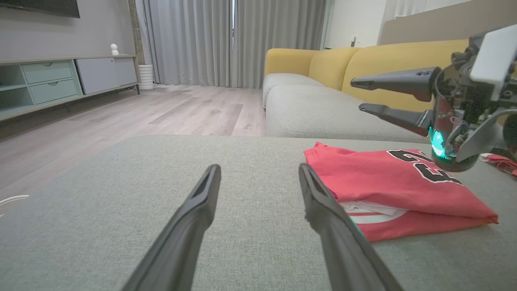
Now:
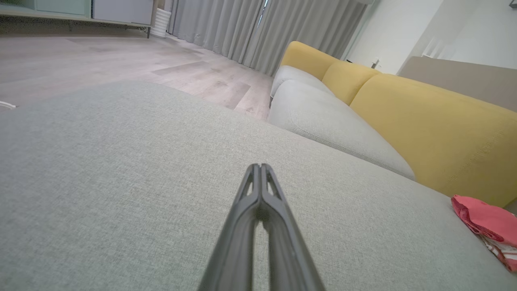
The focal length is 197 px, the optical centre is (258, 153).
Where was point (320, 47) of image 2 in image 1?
[296, 46]
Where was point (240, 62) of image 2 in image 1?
[228, 85]
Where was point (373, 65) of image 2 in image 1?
[352, 44]
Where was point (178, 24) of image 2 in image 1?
[162, 72]
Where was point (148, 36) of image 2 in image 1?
[138, 92]
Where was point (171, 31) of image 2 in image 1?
[158, 80]
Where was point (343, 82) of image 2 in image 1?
[328, 70]
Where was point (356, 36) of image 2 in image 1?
[327, 22]
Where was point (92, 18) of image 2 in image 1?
[84, 95]
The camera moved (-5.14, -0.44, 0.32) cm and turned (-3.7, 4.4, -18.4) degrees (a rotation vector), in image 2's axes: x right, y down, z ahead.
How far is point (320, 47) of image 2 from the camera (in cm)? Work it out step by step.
In image 1: (296, 46)
Lens distortion: small
Without the rotation = (296, 46) rotated by (3.7, -4.4, 18.4) degrees = (316, 47)
Parallax in x = 316 - 320 = -4 px, too small to triangulate
Estimated depth ≈ 326.0 cm
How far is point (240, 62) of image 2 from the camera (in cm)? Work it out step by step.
In image 1: (228, 85)
Lens distortion: small
Without the rotation = (228, 85) rotated by (3.7, -4.4, 18.4) degrees = (238, 61)
Parallax in x = 238 - 240 = -2 px, too small to triangulate
Estimated depth ≈ 349.1 cm
